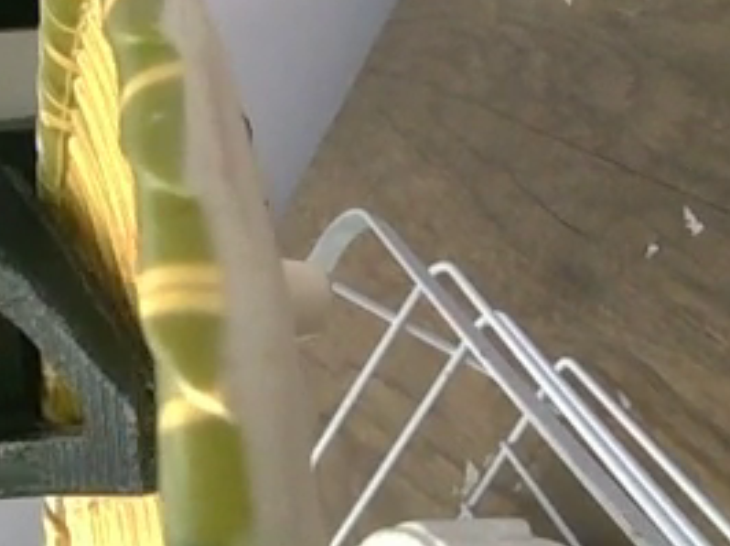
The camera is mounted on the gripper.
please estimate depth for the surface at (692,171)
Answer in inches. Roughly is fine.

about 16 inches

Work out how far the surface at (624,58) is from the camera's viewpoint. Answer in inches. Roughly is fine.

about 19 inches

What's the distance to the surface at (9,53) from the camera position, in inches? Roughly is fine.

about 8 inches

